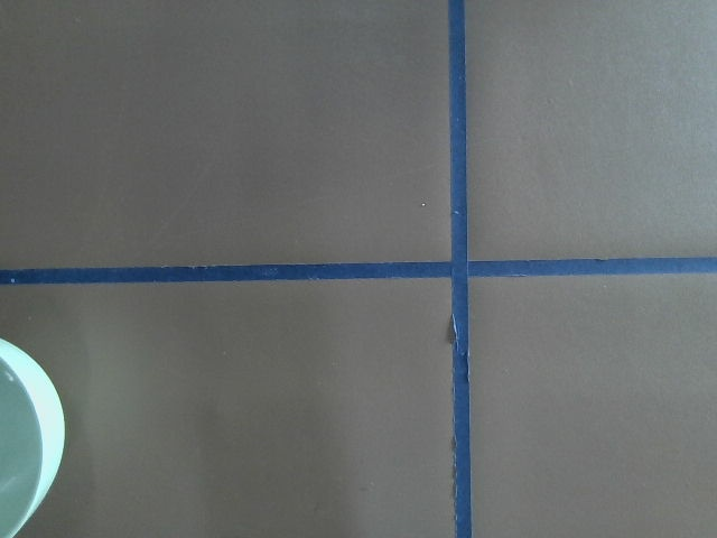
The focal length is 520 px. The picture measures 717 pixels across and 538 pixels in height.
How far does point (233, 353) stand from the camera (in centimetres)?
33.0

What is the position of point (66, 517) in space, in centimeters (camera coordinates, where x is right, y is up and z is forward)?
(-18.9, -16.1, 33.3)

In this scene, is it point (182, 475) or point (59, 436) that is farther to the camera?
point (182, 475)

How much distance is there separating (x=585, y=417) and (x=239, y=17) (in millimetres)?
335

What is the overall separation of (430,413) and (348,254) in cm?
11.2

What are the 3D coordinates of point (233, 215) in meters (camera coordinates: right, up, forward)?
(-0.081, 0.033, 0.330)

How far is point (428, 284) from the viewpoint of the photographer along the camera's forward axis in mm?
327

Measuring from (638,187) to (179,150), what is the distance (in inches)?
11.43

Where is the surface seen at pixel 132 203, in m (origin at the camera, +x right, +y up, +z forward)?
(-0.146, 0.041, 0.332)

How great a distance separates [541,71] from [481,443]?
237 millimetres

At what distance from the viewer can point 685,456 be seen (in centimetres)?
32.2

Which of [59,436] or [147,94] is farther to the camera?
[147,94]

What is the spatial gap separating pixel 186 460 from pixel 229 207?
6.42 inches

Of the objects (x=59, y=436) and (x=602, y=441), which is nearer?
(x=59, y=436)

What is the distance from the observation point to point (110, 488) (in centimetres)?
33.2

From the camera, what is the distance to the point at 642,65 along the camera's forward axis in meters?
0.324

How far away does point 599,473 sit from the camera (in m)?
0.324

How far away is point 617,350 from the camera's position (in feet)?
1.062

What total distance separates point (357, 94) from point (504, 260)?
0.140 metres

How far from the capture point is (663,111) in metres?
0.324

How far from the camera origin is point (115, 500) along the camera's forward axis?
1.088 feet
